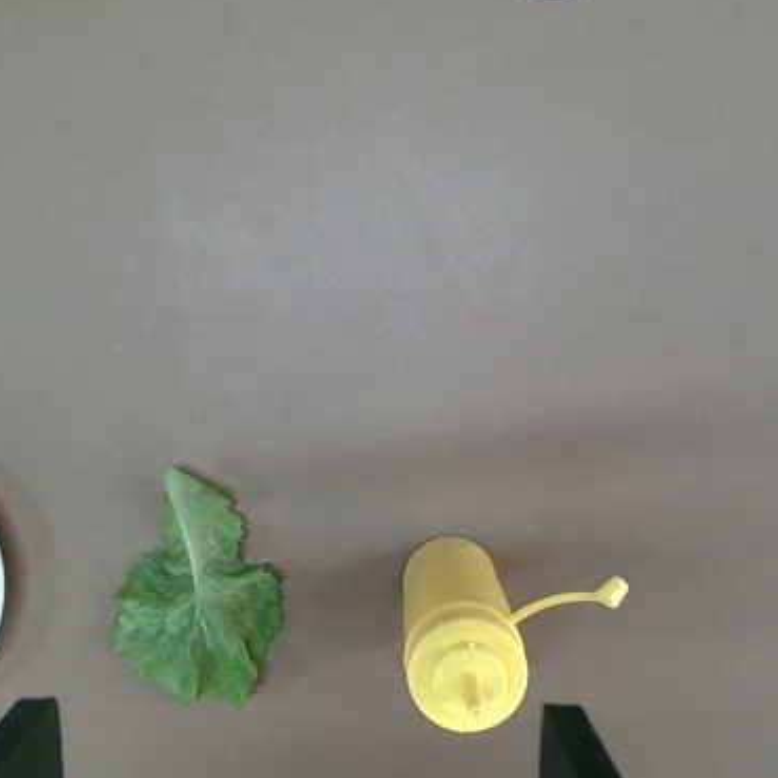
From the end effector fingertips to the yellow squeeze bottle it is 25.8 cm.
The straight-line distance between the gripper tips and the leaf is 42.4 cm.
